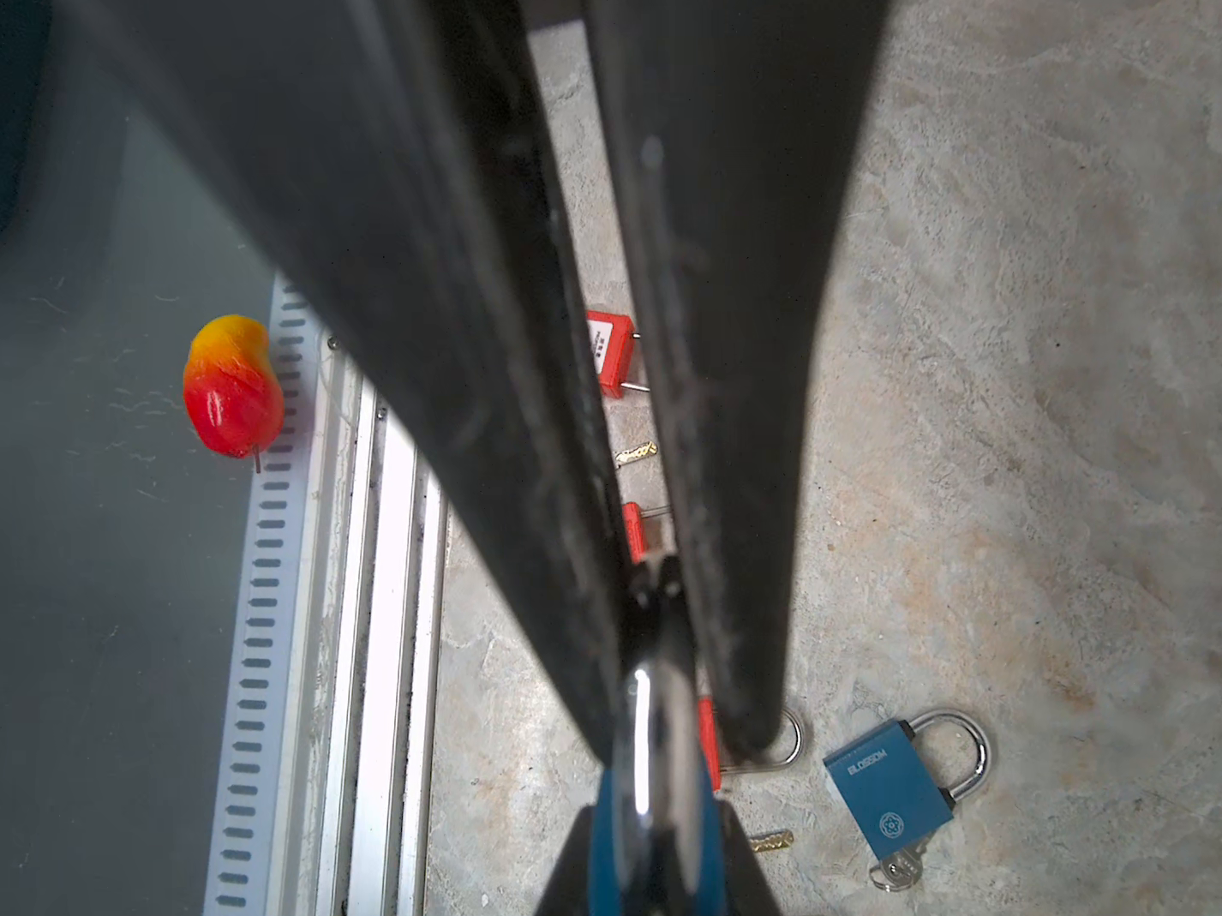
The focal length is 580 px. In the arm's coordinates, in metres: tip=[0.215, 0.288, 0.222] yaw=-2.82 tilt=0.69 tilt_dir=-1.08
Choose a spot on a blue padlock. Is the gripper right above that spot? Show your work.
Blue padlock: pixel (649, 899)
Spot straight below the gripper: (633, 841)
Gap right in the picture ~ 0.007 m
Gap up in the picture ~ 0.004 m
Picture right, in the arm's axes = (cos(yaw), sin(yaw)) = (cos(-2.82), sin(-2.82)) = (-0.949, -0.316)
Picture up, in the arm's axes = (-sin(yaw), cos(yaw)) = (0.316, -0.949)
Move = gap right * picture right + gap up * picture up = 0.007 * (-0.949, -0.316) + 0.004 * (0.316, -0.949) = (-0.005, -0.006) m
Goal = tip + move = (0.215, 0.288) + (-0.005, -0.006) = (0.210, 0.282) m
Length of the move = sqrt((-0.005)**2 + (-0.006)**2) = 0.008 m
Lined up (within 0.02 m)? 0.008 < 0.02, so yes
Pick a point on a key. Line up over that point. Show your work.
Key: pixel (774, 842)
Spot straight below the gripper: (633, 841)
Gap right in the picture ~ 0.038 m
Gap up in the picture ~ -0.060 m
Picture right, in the arm's axes = (cos(yaw), sin(yaw)) = (cos(-2.82), sin(-2.82)) = (-0.949, -0.316)
Picture up, in the arm's axes = (-sin(yaw), cos(yaw)) = (0.316, -0.949)
Move = gap right * picture right + gap up * picture up = 0.038 * (-0.949, -0.316) + (-0.060) * (0.316, -0.949) = (-0.055, 0.045) m
Goal = tip + move = (0.215, 0.288) + (-0.055, 0.045) = (0.160, 0.333) m
Length of the move = sqrt((-0.055)**2 + 0.045**2) = 0.071 m
Lined up already (within 0.02 m)? 0.071 >= 0.02, so no
